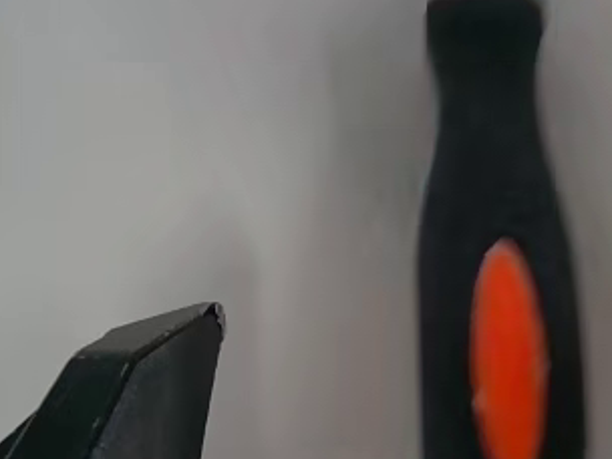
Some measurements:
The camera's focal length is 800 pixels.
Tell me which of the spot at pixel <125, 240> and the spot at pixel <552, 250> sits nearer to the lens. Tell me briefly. It looks like the spot at pixel <552, 250> is nearer.
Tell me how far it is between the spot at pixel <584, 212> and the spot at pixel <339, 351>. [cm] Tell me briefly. Close to 4.4 cm.
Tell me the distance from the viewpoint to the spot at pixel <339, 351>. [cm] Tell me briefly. Its depth is about 12.4 cm.
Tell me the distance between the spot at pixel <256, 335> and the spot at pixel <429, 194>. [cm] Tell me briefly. approx 3.6 cm
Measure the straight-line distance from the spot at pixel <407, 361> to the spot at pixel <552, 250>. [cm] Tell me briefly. Roughly 3.0 cm in a straight line.
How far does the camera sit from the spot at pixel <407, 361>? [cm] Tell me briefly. About 12.2 cm.
